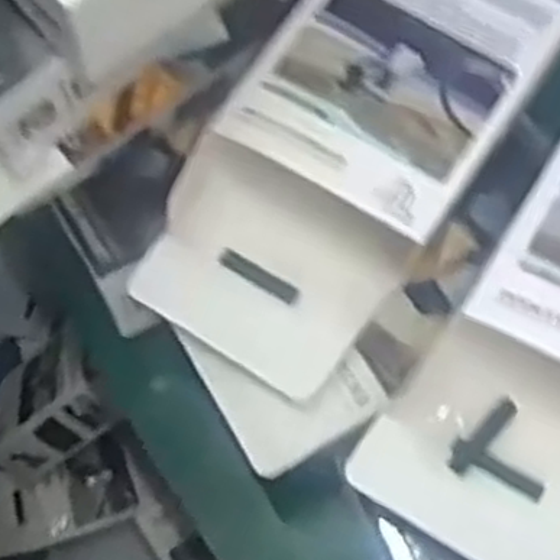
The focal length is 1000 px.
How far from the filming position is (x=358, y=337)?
56.1 cm

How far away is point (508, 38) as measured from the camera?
0.548m

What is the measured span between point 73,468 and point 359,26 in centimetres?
87.6

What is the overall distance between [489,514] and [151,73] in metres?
0.304

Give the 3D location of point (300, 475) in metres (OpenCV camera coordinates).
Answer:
(0.012, 0.117, 0.595)

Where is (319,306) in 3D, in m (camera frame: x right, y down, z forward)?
(0.022, 0.014, 0.552)

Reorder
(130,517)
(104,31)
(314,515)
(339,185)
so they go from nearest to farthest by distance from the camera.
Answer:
(104,31) → (339,185) → (314,515) → (130,517)

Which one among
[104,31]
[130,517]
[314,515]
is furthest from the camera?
[130,517]

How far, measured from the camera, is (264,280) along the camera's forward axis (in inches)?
22.33

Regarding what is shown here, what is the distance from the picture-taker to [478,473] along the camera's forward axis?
1.653ft

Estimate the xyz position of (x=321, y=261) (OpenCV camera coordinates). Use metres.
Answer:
(0.023, -0.010, 0.548)

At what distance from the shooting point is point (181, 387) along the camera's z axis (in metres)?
0.641

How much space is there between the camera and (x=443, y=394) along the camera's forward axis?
20.47 inches

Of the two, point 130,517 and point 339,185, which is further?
point 130,517

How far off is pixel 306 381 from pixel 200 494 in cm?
14.0

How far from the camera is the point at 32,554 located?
1313 millimetres

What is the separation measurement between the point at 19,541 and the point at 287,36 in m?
0.955

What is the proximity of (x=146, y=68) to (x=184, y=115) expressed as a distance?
37 millimetres

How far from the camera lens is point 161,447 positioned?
0.643 meters

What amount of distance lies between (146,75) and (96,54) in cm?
9.9

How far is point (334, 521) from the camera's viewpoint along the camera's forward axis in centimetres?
59.7

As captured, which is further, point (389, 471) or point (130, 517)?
point (130, 517)
